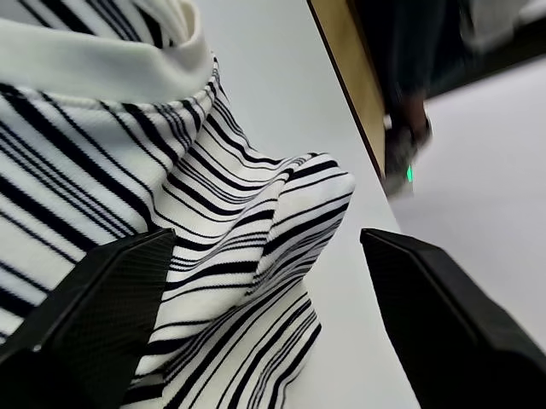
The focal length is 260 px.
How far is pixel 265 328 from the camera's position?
0.14 metres

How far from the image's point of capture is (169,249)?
0.309 feet

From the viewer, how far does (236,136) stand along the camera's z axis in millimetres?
143

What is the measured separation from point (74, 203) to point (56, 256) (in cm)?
1.7

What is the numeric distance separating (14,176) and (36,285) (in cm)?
3.1

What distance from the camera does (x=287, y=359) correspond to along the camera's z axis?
15.5cm

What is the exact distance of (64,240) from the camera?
79mm

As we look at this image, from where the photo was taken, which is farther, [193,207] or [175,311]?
[193,207]

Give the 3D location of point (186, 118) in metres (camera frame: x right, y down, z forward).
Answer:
(-0.035, -0.043, 0.109)

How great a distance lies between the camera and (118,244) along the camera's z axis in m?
0.07

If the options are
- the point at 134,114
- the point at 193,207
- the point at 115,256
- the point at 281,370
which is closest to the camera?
the point at 115,256

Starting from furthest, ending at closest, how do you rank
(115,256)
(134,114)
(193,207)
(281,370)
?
(281,370) → (193,207) → (134,114) → (115,256)

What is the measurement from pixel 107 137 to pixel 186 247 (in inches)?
1.96

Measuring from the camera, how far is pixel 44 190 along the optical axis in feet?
0.25

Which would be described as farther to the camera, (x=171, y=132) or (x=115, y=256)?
(x=171, y=132)

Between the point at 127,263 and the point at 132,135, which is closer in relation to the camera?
the point at 127,263

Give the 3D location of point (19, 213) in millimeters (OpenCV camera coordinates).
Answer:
(-70, -2, 72)

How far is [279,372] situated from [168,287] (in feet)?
0.29

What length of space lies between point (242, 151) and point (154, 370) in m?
0.11

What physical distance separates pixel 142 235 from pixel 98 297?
0.098 feet

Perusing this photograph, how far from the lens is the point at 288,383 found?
15.3 cm

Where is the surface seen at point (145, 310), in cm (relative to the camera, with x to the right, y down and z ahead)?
(-3.8, 2.8, 7.9)

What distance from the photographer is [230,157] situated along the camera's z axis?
13.8 centimetres
